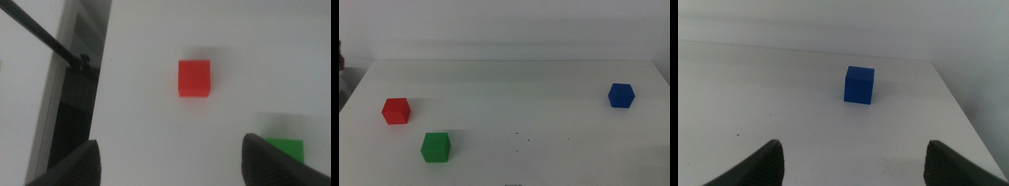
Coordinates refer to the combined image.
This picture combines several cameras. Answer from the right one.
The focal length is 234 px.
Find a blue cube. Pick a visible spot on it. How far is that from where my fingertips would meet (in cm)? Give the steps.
Where the fingertips would meet: pixel (856, 154), depth: about 11.9 cm
Blue cube: pixel (859, 85), depth: about 42.1 cm
Forward = object depth - fingertip depth = 42.1 - 11.9 = 30.2 cm
Right of the fingertips: about 2.3 cm
Down from the fingertips: about -4.5 cm
Total distance = sqrt(forward^2 + right^2 + down^2) = sqrt(30.2^2 + 2.3^2 + (-4.5)^2) = 30.6 cm
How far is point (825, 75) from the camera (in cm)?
53.0
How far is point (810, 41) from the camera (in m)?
0.640
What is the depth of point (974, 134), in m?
0.377
